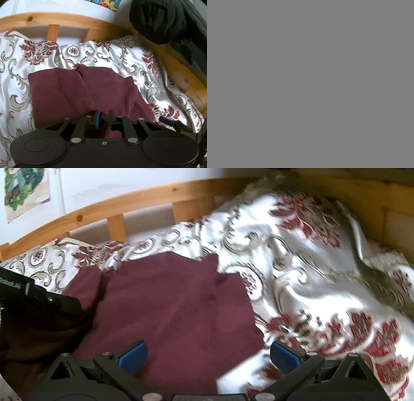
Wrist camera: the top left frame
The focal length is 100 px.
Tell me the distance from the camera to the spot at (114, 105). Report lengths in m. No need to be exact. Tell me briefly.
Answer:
Somewhere near 0.26 m.
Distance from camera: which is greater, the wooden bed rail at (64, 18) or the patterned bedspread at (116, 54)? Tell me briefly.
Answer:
Looks like the patterned bedspread.
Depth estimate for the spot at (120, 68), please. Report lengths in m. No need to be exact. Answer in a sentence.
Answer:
I'd say 0.37 m.
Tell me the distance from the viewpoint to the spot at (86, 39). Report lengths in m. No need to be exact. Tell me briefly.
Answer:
About 0.42 m.
